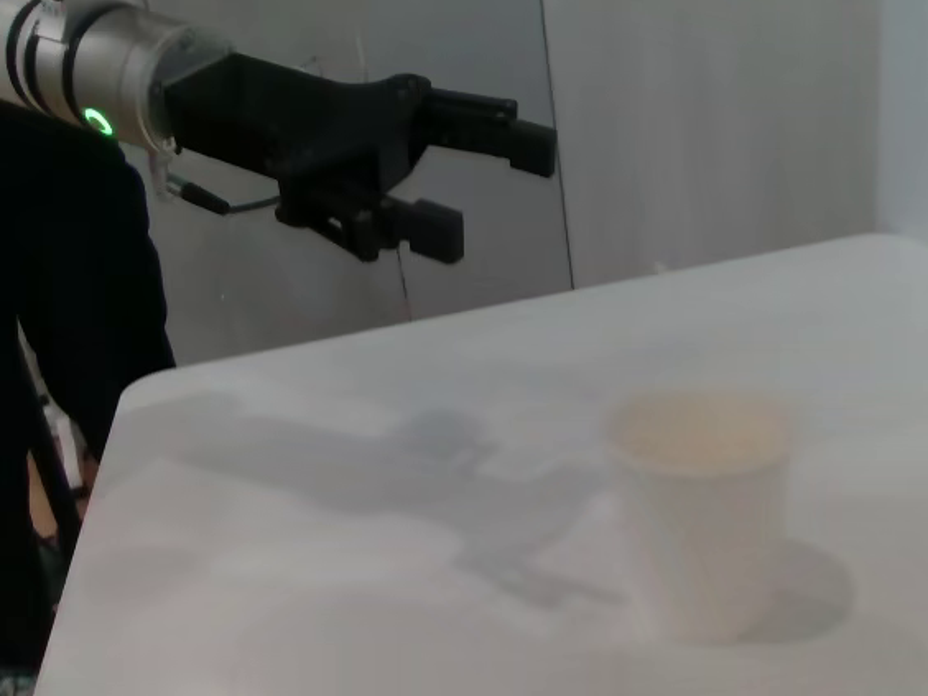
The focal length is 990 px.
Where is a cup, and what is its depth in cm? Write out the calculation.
Location: (729, 532)
Edges: (698, 394), (698, 642)
Apparent size = 642 − 394 = 248 px
True size ≈ 9.7 cm
Distance from the camera = focal length × true size ÷ apparent size = 990 × 9.7 ÷ 248 = 38.7 cm
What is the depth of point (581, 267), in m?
2.004
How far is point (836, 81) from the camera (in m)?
1.107
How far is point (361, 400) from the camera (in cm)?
61.3
